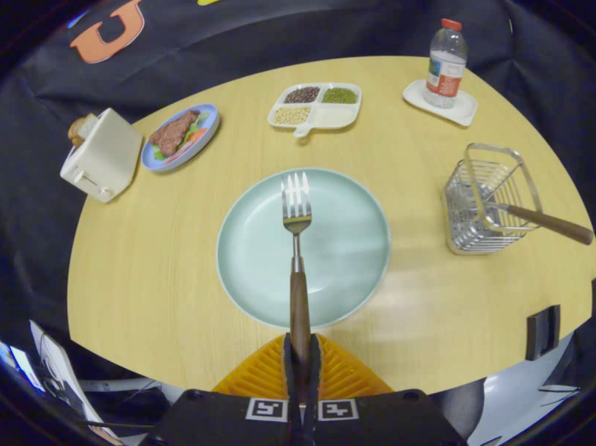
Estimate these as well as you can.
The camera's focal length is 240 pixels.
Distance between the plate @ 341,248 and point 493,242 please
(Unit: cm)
16.9 centimetres.
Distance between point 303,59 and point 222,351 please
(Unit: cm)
87.2 centimetres.
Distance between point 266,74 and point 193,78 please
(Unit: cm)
27.8 centimetres.
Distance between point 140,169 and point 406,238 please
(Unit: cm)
54.4 centimetres.
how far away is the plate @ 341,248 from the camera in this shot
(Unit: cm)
25.7 centimetres.
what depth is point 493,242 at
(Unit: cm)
17.9 centimetres.
